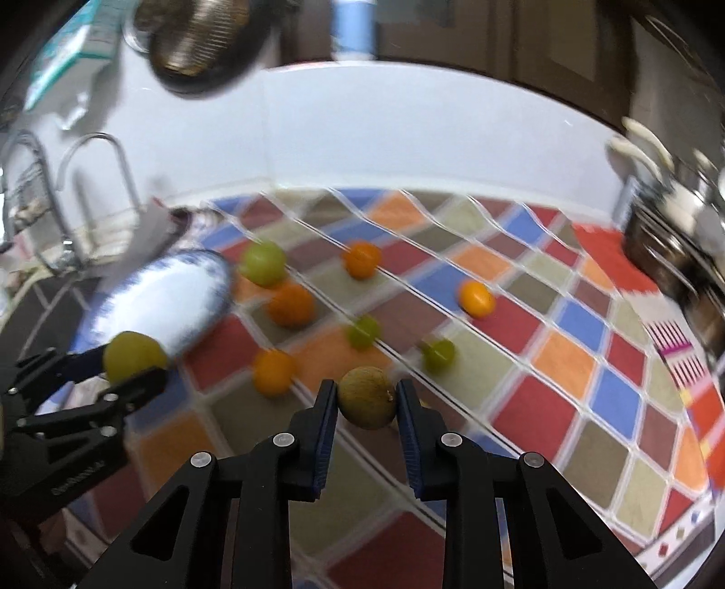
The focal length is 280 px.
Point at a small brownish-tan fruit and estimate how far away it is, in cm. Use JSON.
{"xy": [367, 398], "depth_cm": 10.5}
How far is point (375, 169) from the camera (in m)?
0.402
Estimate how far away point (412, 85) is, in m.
0.302
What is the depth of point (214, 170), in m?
0.381
